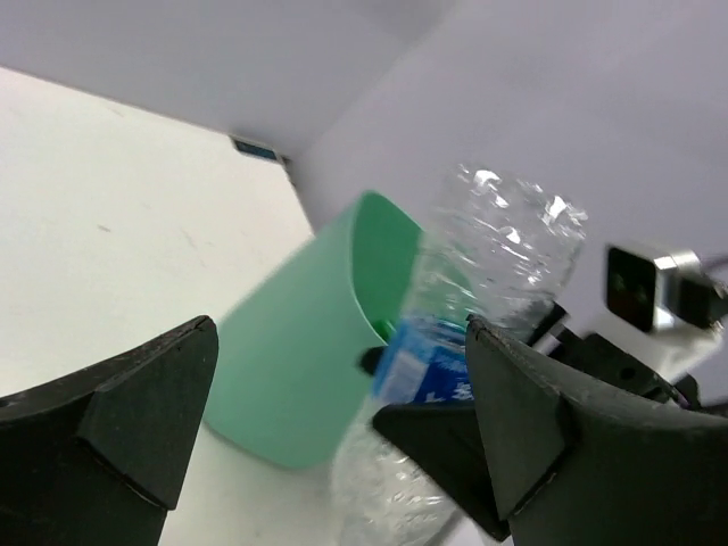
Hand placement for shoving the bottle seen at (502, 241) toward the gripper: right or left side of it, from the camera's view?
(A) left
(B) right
B
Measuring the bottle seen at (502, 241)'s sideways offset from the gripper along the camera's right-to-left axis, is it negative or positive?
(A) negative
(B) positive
A
